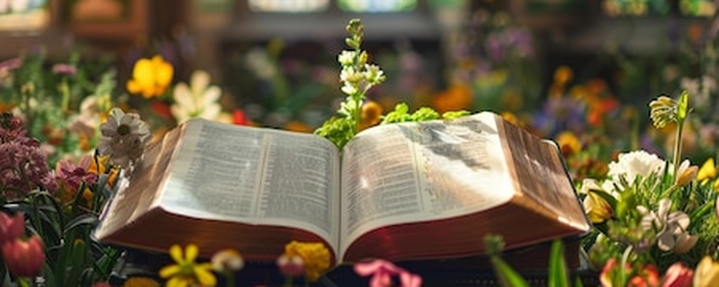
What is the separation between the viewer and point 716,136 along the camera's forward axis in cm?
358

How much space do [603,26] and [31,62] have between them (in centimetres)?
414

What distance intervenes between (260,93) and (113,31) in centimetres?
80

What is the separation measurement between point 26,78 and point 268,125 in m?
1.15

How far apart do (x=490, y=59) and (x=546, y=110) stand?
1463mm

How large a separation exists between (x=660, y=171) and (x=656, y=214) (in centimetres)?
24

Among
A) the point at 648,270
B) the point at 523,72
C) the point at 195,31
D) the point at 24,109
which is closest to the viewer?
the point at 648,270

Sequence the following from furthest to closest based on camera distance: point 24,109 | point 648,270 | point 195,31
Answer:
point 195,31 > point 24,109 > point 648,270

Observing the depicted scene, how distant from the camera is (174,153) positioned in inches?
72.5

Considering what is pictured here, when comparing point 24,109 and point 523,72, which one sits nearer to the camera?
point 24,109

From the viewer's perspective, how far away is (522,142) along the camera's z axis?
6.28 feet

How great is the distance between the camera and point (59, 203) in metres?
1.96

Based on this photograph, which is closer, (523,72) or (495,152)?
(495,152)

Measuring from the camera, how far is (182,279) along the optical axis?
1412 millimetres

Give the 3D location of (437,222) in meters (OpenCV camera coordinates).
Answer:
(0.07, 0.08, 1.62)

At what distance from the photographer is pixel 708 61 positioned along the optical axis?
3690mm

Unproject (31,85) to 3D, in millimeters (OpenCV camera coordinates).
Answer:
(-671, -119, 3449)

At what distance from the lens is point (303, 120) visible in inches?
192

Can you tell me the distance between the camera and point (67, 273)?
172 centimetres

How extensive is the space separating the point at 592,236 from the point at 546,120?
2803 mm

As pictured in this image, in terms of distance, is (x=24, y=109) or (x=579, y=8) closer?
(x=24, y=109)

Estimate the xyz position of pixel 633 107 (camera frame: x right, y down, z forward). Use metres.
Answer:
(0.81, -0.11, 4.99)

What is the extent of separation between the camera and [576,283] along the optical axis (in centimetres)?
159
